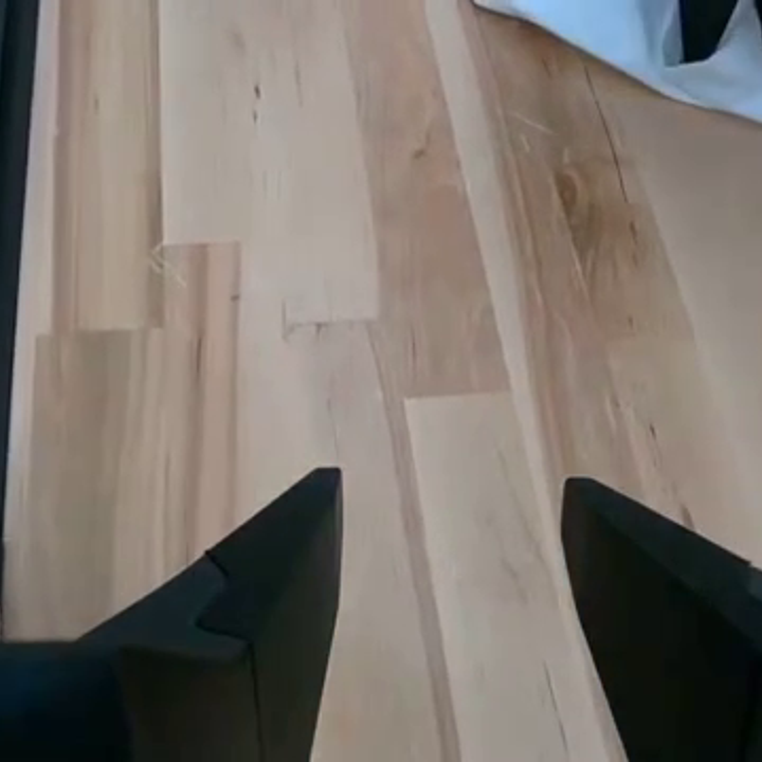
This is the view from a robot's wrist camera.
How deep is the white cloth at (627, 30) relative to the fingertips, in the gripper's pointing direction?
28.2 centimeters
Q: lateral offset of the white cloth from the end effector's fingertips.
Right 10.7 centimeters
